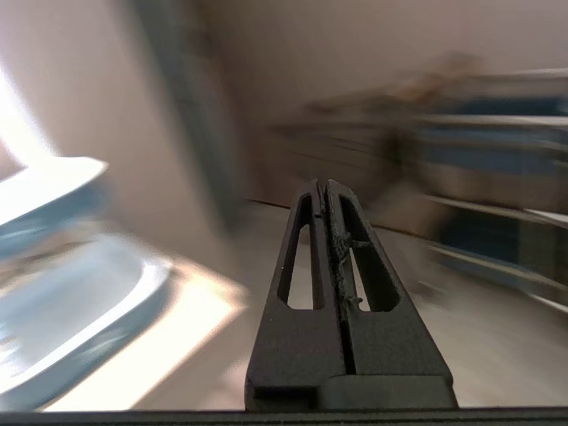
Operator: What is the distance between the camera and the point at <423, 47>?
Robot: Its depth is about 140.2 centimeters.
Operator: What's the camera's distance to the point at <493, 367>?
Robot: Estimated at 138.9 centimeters.
Operator: Depth reading at the point at <102, 285>?
Robot: 84.7 centimeters from the camera.
Operator: Please estimate how far the point at <102, 285> lies from the point at <100, 192>.
Robot: My estimate is 26.0 centimeters.
